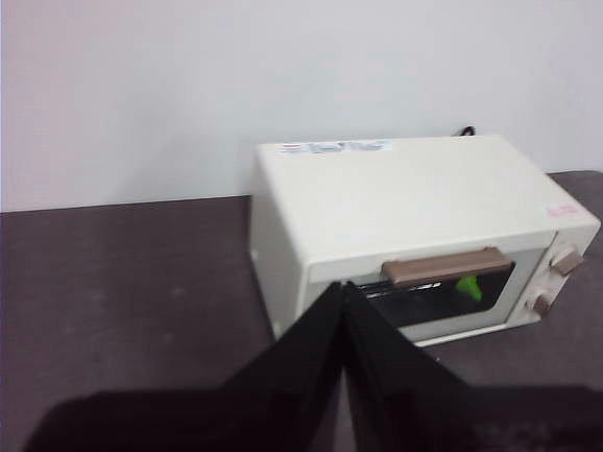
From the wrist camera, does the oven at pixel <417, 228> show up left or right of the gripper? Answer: Right
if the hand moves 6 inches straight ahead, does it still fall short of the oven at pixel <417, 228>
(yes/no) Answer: Yes
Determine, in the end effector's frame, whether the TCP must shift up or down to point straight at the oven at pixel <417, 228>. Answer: Down
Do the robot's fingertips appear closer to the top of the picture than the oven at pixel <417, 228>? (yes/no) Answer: No
